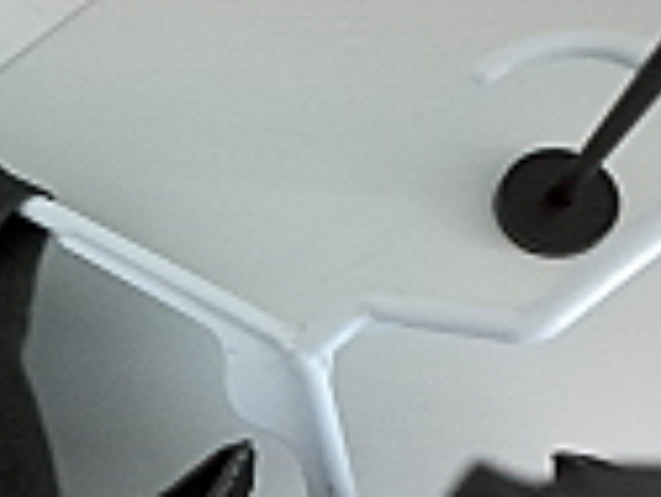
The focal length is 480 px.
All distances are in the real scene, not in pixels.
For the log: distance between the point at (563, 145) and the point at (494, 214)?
Estimated: 4.0 centimetres.
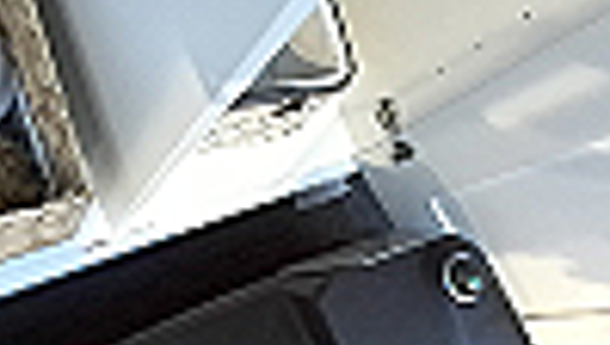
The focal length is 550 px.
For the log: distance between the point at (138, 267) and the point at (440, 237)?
Estimated: 39.8 centimetres.
